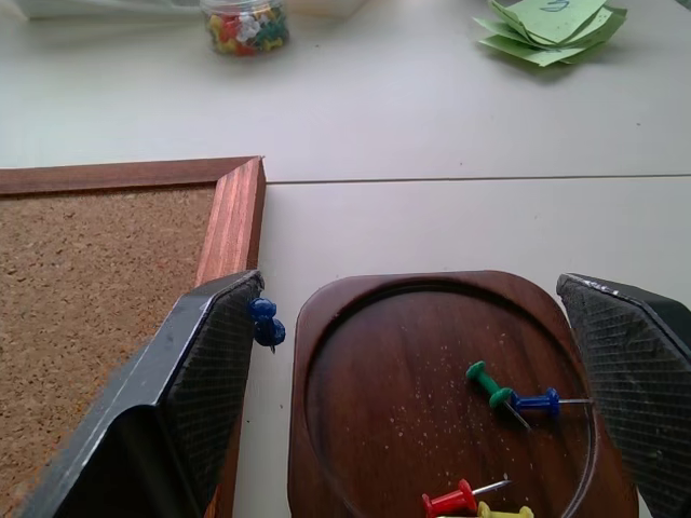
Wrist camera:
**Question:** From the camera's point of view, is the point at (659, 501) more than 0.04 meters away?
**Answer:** yep

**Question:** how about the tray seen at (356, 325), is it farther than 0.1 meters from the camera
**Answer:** yep

